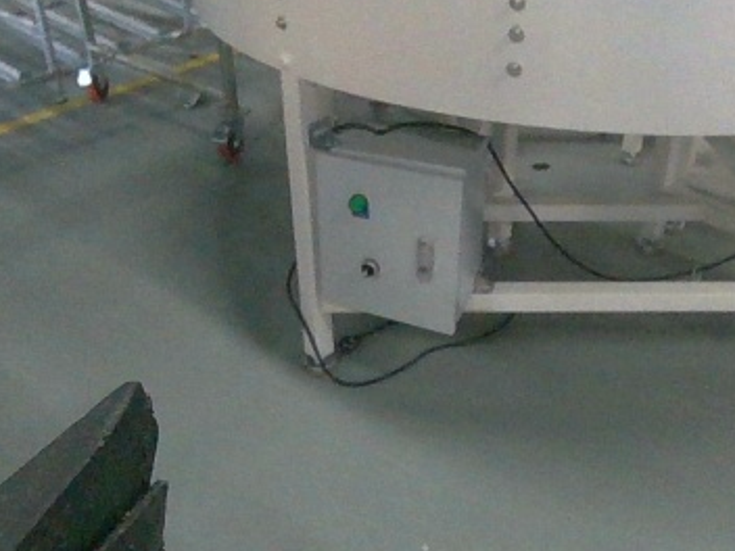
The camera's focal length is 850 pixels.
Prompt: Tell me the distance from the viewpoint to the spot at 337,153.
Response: 1.37 m

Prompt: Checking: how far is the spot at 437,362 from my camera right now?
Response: 1.67 m

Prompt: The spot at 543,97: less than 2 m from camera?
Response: yes

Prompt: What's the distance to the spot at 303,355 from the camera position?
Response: 1.70 m

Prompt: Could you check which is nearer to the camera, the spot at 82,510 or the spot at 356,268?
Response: the spot at 82,510

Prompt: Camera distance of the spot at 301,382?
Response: 1.64 m

